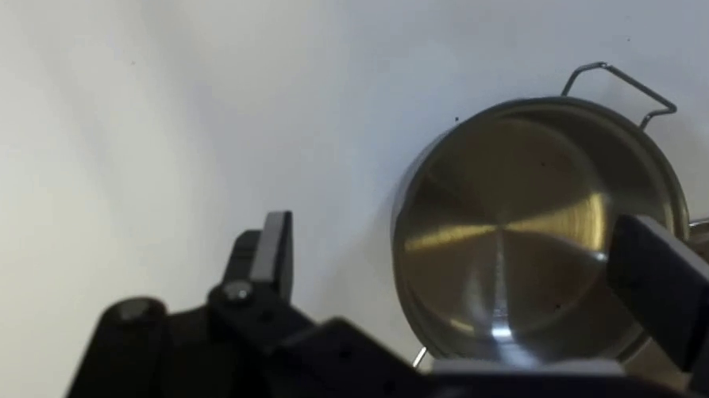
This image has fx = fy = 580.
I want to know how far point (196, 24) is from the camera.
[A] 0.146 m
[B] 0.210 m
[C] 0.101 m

B

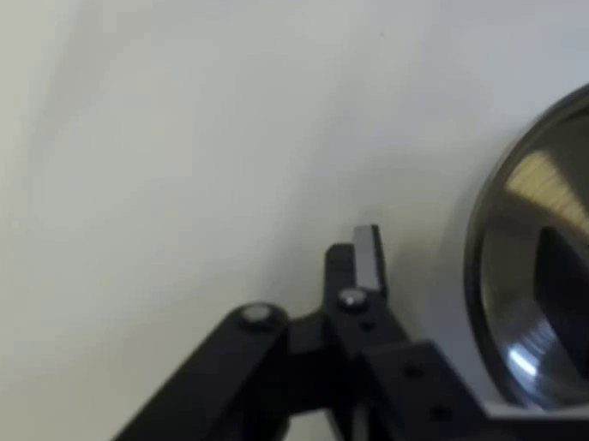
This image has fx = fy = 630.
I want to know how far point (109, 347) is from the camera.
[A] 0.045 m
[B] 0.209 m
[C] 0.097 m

B

